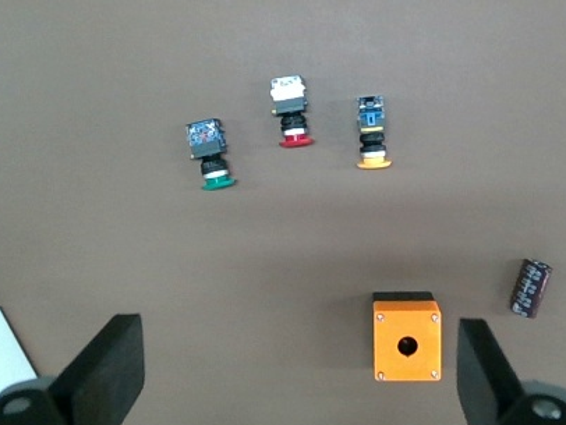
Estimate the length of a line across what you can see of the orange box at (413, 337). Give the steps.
Physical span ~ 7.2 cm
Edges: (374, 337), (441, 337)
Apparent span = 441 - 374 = 67 px
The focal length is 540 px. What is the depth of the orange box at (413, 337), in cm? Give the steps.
Distance from the camera = focal length * physical span / apparent span = 540 * 7.2 / 67 = 58.0 cm
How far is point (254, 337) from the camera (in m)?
0.649
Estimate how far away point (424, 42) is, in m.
0.624
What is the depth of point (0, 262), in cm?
65.2
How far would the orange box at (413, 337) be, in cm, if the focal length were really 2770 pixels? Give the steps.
Distance from the camera = focal length * physical span / apparent span = 2770 * 7.2 / 67 = 297.7 cm
